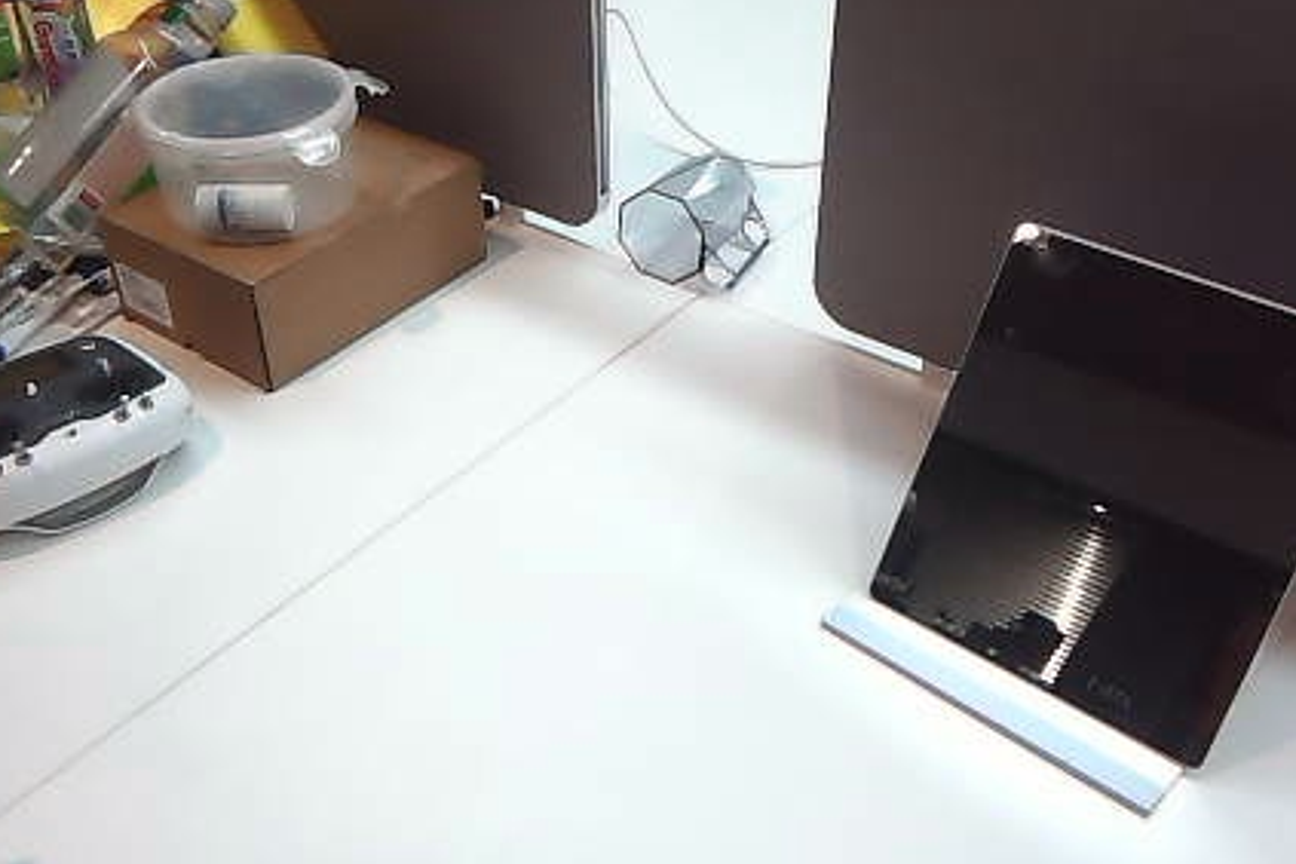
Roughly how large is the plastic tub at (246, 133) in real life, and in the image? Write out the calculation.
Actual span ≈ 13.2 cm
Edge pixels: (148, 148), (344, 148)
Span in the image = 344 - 148 = 196 px
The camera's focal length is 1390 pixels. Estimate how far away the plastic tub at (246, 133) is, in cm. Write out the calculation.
Depth = focal length · actual span / span in the image = 1390 · 13.2 / 196 = 93.6 cm
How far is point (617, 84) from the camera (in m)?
1.406
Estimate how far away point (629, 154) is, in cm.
128.0
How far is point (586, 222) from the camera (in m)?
1.112
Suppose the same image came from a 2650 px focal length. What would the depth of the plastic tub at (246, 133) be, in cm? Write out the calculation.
Depth = focal length · actual span / span in the image = 2650 · 13.2 / 196 = 178.5 cm
